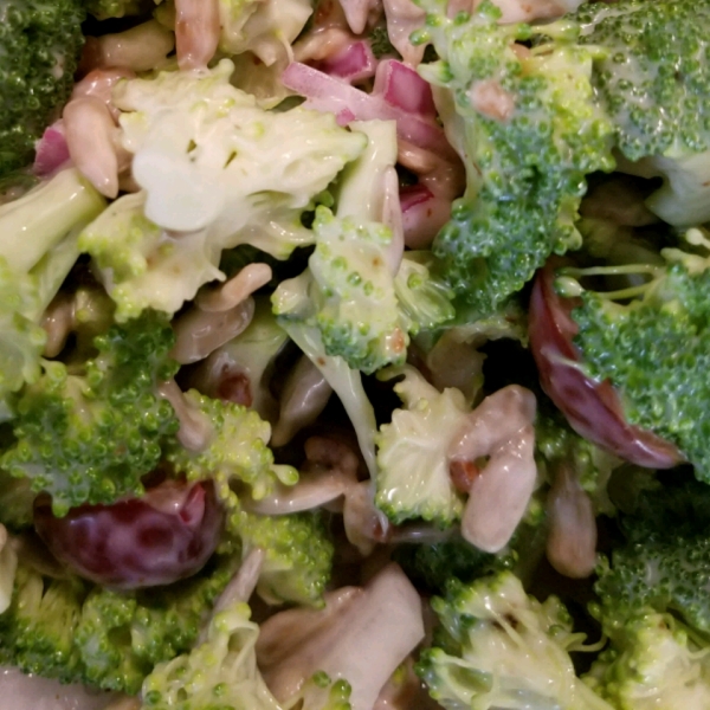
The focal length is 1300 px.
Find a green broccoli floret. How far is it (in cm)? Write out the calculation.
Pixel: (348, 294)
Opposite edges: (322, 206), (372, 372)
Apparent size = √((372 - 322)² + (372 - 206)²) = 173 px
Physical size ≈ 1.6 cm
Distance = focal length × physical size / apparent size = 1300 × 1.6 / 173 = 12.0 cm
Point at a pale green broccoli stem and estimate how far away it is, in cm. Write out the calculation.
Pixel: (340, 387)
Opposite edges: (285, 318), (376, 470)
Apparent size = √((376 - 285)² + (470 - 318)²) = 177 px
Physical size ≈ 1.8 cm
Distance = focal length × physical size / apparent size = 1300 × 1.8 / 177 = 13.2 cm
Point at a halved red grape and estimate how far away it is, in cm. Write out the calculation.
Pixel: (581, 388)
Opposite edges: (534, 284), (647, 466)
Apparent size = √((647 - 534)² + (466 - 284)²) = 214 px
Physical size ≈ 2.1 cm
Distance = focal length × physical size / apparent size = 1300 × 2.1 / 214 = 12.8 cm
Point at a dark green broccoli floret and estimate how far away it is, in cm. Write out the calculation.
Pixel: (288, 554)
Opposite edges: (239, 508), (323, 592)
Apparent size = √((323 - 239)² + (592 - 508)²) = 119 px
Physical size ≈ 1.2 cm
Distance = focal length × physical size / apparent size = 1300 × 1.2 / 119 = 13.1 cm
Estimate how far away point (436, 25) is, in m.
0.117
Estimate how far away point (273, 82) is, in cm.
13.4
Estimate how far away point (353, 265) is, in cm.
12.0
